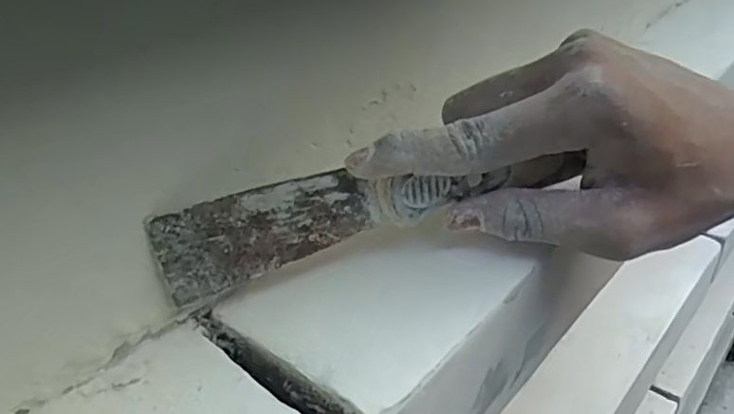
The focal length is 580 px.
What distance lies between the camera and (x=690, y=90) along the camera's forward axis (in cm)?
22.4

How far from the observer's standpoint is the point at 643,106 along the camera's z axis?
8.12 inches

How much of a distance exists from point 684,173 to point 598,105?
0.137ft

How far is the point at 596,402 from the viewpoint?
51.5cm

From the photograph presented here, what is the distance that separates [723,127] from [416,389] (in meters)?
0.15

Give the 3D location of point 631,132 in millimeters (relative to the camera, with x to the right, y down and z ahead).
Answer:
(93, -26, 205)

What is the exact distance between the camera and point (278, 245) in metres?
0.22

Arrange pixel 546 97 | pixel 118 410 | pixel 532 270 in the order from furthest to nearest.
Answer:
pixel 532 270 → pixel 546 97 → pixel 118 410

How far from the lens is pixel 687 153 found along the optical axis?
209 millimetres

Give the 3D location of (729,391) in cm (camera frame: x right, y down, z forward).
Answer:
(113.3, 57.6, 182.2)

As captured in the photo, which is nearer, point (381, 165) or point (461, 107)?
point (381, 165)

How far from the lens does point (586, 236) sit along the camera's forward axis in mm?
221

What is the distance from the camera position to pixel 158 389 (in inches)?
7.74

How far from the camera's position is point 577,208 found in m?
0.22

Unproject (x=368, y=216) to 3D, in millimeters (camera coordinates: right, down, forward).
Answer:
(1, 4, 234)

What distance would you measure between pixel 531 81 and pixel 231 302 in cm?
14.5

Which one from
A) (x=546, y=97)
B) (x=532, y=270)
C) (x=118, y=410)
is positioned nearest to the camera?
(x=118, y=410)

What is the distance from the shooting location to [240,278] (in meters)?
0.22

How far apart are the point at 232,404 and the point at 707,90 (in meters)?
0.21

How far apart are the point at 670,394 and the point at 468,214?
793 millimetres

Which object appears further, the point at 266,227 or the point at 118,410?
the point at 266,227

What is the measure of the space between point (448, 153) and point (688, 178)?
0.287 ft

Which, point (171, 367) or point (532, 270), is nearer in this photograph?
point (171, 367)
